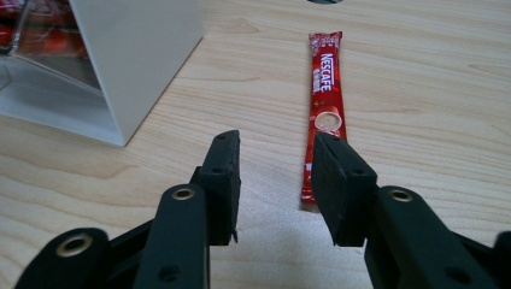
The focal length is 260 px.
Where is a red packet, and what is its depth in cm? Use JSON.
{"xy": [327, 107], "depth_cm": 16.3}
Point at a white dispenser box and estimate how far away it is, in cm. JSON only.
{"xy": [87, 86], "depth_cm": 13.7}
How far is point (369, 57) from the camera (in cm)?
21.2
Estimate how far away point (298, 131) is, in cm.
16.8
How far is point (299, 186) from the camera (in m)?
0.146
